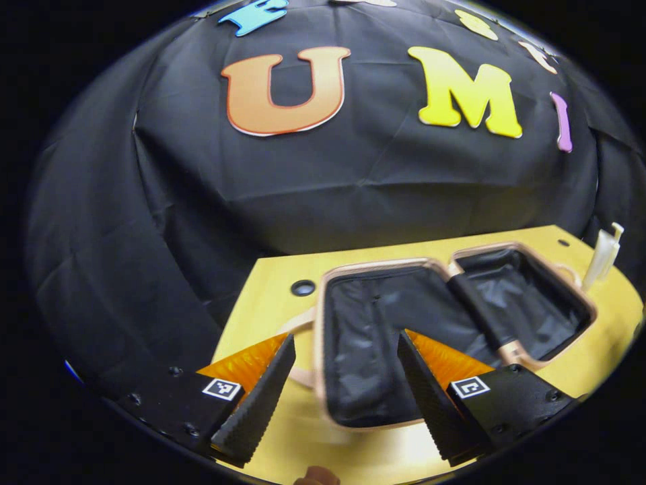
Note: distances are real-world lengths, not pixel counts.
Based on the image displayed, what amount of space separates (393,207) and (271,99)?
404 millimetres

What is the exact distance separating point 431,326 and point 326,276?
0.599 feet

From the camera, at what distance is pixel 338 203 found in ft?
1.531

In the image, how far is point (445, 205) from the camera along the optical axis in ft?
1.524

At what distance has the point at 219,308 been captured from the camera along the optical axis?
571mm

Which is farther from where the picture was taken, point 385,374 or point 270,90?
point 270,90

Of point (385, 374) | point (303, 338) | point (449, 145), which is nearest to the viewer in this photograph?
point (385, 374)

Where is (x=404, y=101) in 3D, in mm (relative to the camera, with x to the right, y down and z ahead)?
(165, -354, 345)

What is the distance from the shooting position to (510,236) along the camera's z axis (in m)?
0.483

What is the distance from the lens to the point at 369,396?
16.8cm

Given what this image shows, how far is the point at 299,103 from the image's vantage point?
0.362m

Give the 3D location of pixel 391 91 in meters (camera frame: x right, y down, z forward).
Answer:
(0.133, -0.376, 0.335)

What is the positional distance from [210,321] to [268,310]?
0.309 m

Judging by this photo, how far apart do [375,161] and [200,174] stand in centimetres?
39.7

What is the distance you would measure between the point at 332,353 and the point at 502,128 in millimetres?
693

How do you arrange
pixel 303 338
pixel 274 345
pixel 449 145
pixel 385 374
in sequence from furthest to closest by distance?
pixel 449 145
pixel 303 338
pixel 385 374
pixel 274 345

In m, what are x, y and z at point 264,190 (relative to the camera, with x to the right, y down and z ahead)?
(-0.132, -0.128, 0.447)

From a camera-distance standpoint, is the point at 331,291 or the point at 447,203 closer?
the point at 331,291

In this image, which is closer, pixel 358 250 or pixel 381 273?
pixel 381 273

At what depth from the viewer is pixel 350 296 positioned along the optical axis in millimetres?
320

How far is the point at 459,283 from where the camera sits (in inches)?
10.93

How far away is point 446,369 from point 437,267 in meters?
0.301

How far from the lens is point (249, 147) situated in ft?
1.325
